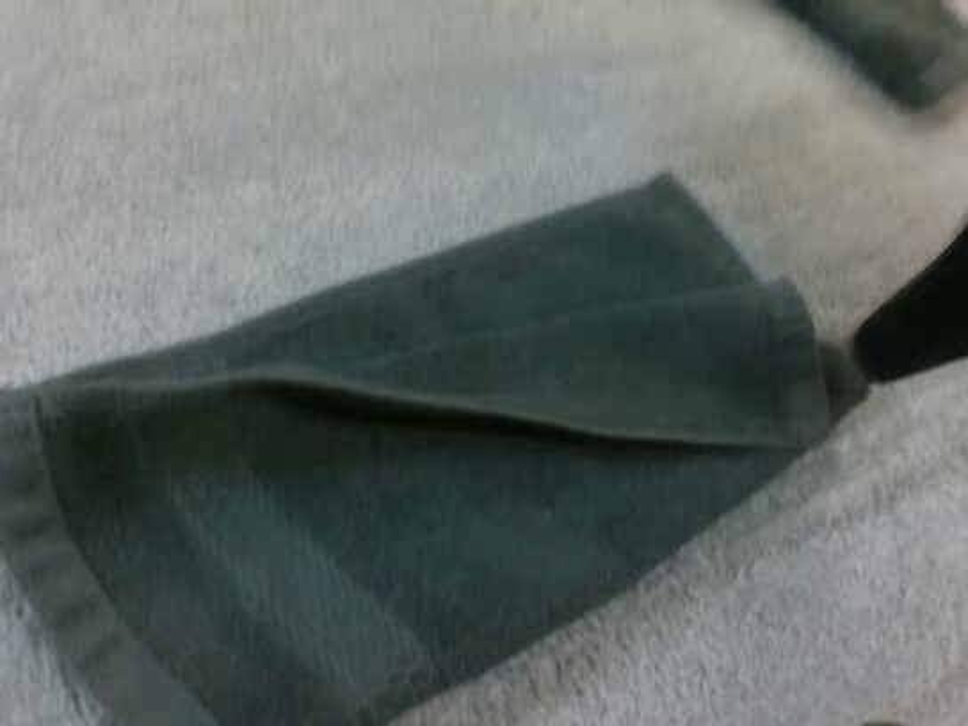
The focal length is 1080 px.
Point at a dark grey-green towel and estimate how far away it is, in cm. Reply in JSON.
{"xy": [290, 524], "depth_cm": 29.2}
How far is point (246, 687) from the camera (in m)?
0.29
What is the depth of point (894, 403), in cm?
45.2
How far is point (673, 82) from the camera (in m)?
0.48
